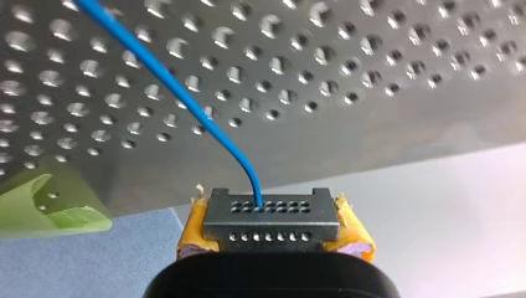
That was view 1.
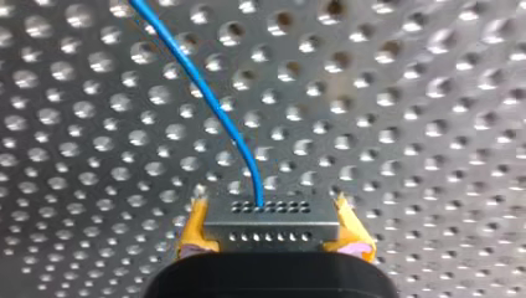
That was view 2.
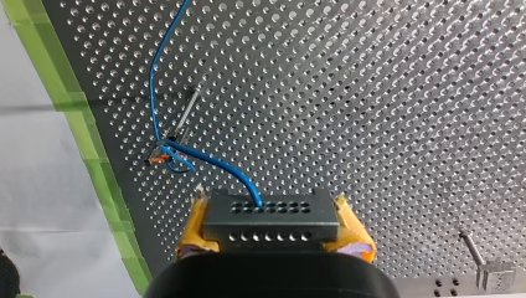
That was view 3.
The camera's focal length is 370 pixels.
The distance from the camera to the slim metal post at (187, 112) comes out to 19 inches.
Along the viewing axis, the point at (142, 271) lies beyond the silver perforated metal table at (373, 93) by 9 inches.
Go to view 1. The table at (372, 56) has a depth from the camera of 7 inches.
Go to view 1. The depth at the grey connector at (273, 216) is 5 inches.
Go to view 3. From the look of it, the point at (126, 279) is 29 inches from the camera.
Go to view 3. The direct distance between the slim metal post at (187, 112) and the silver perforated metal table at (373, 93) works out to 10 inches.
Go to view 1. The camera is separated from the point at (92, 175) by 9 inches.
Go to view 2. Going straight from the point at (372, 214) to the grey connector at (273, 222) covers 4 inches.
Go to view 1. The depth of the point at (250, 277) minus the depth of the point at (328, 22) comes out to -3 inches.
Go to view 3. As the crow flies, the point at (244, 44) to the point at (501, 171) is 16 inches.
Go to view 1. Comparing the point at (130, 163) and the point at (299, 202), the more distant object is the point at (130, 163).
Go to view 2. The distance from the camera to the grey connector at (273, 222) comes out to 4 inches.
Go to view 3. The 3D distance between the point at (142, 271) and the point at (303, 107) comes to 18 inches.
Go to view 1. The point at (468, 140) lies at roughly 9 inches from the camera.
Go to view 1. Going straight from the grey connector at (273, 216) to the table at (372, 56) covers 4 inches.
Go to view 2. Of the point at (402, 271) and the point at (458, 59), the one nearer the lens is the point at (458, 59).
